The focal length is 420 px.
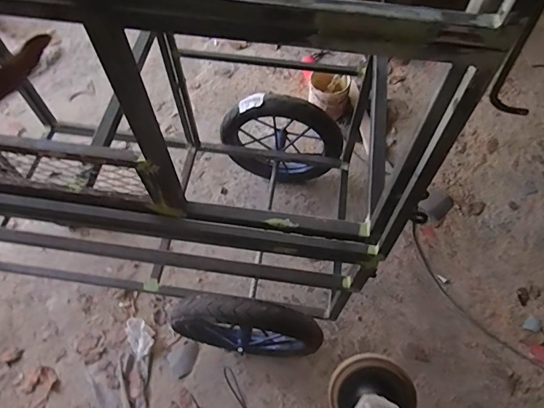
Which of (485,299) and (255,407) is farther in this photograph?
(485,299)

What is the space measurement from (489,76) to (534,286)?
161.9 cm

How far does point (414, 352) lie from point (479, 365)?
0.234 meters

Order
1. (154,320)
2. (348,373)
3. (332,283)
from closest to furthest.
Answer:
(348,373)
(332,283)
(154,320)

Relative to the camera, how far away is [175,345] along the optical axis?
155.0cm

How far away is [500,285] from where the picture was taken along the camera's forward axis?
1.664 m

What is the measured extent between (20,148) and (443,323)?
4.958 feet

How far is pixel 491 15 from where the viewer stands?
1.113 ft

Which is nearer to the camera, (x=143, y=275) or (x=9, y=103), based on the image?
(x=143, y=275)

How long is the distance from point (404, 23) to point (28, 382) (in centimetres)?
171.8

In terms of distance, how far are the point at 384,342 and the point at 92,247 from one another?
3.543ft

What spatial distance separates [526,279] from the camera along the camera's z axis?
5.537 feet

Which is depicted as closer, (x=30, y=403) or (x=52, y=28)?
(x=30, y=403)

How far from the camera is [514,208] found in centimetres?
184.9

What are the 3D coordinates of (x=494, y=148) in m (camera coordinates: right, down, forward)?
(1.064, -0.267, 2.016)

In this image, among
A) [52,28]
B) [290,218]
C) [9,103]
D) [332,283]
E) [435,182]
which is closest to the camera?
[290,218]

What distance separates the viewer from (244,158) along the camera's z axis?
5.459 ft

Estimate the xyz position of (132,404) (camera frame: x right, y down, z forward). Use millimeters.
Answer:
(-480, 689, 1445)

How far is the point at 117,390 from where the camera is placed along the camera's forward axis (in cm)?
147.0

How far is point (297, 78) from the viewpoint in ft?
7.250

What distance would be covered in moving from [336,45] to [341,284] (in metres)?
0.675

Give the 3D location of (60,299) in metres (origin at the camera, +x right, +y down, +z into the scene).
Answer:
(-0.829, 0.375, 1.647)

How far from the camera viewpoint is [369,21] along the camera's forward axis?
0.345 metres
